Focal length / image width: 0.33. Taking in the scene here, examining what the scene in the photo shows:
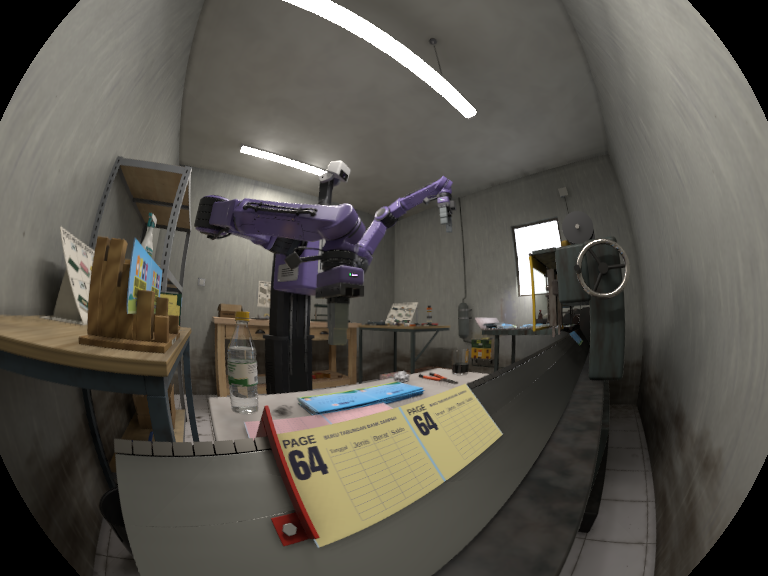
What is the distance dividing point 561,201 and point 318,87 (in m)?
2.625

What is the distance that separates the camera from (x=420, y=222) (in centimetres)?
380.8

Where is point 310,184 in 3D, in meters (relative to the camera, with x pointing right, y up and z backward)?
(-0.942, 1.327, -2.955)

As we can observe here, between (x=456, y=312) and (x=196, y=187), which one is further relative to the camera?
(x=456, y=312)

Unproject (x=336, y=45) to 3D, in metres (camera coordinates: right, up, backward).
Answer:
(-0.307, 1.569, -1.074)

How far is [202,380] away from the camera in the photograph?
2118 mm

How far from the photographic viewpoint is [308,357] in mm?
1060

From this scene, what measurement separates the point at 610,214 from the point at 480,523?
2.883m

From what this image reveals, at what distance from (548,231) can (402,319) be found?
6.516 ft

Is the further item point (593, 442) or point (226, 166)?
point (226, 166)

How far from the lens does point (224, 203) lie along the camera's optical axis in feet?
1.462

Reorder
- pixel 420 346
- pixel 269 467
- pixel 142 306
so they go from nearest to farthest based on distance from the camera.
pixel 269 467
pixel 142 306
pixel 420 346

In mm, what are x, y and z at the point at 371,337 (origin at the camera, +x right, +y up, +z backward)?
(-187, -739, -3716)

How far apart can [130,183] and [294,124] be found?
4.893 feet

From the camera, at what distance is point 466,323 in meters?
2.939

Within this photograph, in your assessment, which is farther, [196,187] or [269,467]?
[196,187]

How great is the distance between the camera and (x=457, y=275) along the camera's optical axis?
3221 mm

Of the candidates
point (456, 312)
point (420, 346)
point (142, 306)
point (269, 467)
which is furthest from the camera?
point (420, 346)

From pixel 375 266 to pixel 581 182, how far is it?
3.088 metres

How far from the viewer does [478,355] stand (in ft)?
9.105

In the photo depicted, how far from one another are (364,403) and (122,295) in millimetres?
533

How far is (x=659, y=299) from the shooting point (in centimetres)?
93.3

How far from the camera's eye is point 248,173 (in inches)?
99.92
